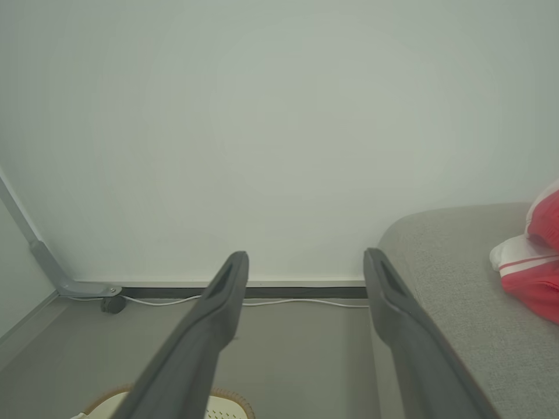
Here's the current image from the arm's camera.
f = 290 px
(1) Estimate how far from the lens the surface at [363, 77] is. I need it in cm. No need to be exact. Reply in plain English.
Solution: About 56 cm from the camera.
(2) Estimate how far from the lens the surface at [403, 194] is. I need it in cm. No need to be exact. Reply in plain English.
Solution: About 64 cm from the camera.
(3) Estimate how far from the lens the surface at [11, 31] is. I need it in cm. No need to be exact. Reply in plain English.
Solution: About 64 cm from the camera.
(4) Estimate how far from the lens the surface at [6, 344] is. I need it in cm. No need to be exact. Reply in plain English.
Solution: About 77 cm from the camera.
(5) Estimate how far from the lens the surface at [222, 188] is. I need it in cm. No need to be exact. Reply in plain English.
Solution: About 72 cm from the camera.
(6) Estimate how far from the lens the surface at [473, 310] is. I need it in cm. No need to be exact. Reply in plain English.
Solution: About 27 cm from the camera.
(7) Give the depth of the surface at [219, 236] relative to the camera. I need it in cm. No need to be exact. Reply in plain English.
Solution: About 79 cm.
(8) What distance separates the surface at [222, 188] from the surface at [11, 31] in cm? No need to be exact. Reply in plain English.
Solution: Straight line: 54 cm.
